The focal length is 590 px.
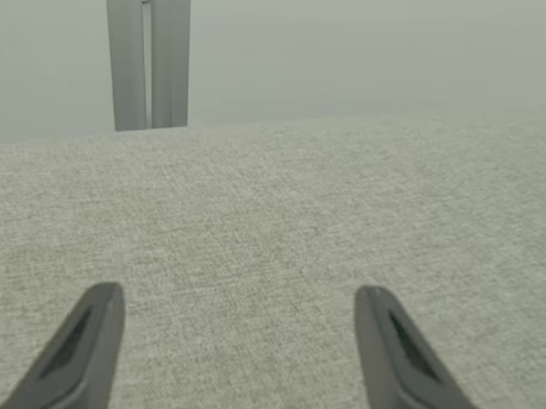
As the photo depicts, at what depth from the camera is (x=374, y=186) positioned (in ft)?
0.77

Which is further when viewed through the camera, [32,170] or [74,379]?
[32,170]

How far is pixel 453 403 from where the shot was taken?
79 mm

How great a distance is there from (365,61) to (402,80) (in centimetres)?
5.8

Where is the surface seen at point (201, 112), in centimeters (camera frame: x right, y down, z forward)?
(-7.6, -9.9, 62.7)

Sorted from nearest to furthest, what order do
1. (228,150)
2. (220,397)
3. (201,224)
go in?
(220,397), (201,224), (228,150)

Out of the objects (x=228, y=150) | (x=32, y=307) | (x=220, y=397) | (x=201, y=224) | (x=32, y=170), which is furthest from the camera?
(x=228, y=150)

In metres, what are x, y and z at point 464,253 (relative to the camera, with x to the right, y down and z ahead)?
(0.062, 0.016, 0.192)

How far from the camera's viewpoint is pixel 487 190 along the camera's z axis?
238mm

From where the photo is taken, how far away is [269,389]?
0.13 meters

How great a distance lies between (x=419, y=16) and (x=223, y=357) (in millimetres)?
612

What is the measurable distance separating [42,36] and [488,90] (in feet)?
1.75

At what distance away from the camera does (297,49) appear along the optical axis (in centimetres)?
63.6

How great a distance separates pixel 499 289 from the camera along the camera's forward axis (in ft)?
0.58

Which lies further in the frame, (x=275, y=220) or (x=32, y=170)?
(x=32, y=170)

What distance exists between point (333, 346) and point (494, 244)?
0.270 ft

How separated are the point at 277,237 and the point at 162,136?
4.55 inches

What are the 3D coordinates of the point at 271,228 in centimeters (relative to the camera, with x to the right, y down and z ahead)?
(0.0, 0.8, 19.7)

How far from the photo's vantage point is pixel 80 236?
0.18 metres

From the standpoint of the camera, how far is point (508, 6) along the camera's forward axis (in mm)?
712

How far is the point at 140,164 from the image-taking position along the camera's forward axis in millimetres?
246

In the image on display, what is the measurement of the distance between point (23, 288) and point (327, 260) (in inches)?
3.59
